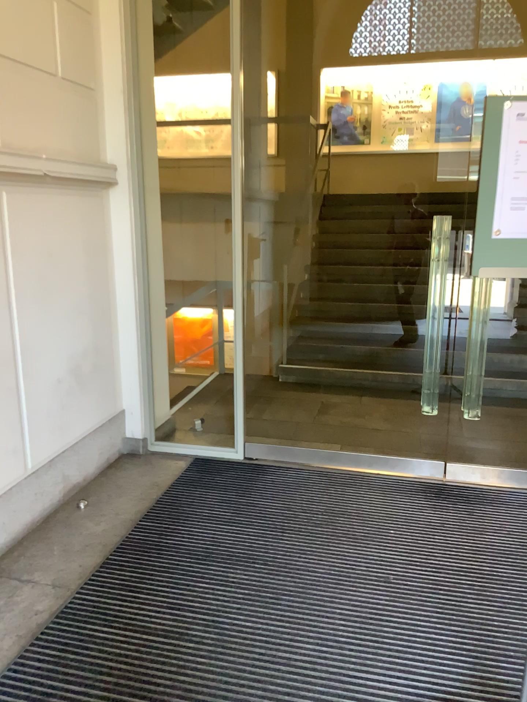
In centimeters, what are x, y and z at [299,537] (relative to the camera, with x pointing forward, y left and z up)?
(286, -18, -94)

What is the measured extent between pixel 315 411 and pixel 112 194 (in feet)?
7.46

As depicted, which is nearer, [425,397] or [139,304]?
[425,397]

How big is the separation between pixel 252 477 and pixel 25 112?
7.47 ft

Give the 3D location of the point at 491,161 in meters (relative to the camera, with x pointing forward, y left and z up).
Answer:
(1.31, -0.51, 0.40)

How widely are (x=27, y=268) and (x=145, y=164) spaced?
125 cm

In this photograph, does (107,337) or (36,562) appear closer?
(36,562)

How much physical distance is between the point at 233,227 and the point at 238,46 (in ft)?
3.29

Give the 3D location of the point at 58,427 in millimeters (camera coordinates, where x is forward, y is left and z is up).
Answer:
(3109, 1081, -447)

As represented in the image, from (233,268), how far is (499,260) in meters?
2.26

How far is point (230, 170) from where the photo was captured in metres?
3.39

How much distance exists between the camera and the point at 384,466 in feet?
11.7

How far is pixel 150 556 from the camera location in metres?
2.68

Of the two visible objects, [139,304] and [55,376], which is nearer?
[55,376]

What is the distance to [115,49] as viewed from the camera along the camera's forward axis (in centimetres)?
335

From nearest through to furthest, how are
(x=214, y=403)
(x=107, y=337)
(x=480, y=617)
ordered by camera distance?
(x=480, y=617), (x=107, y=337), (x=214, y=403)

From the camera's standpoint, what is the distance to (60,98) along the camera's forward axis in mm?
2982

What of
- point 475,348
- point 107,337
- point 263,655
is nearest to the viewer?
point 263,655

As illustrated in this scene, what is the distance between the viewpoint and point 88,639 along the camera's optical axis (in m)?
2.18

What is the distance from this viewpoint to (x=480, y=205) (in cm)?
134

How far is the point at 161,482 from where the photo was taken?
3432 mm

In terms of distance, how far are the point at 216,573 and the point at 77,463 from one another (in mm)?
1184

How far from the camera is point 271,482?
3.44 meters
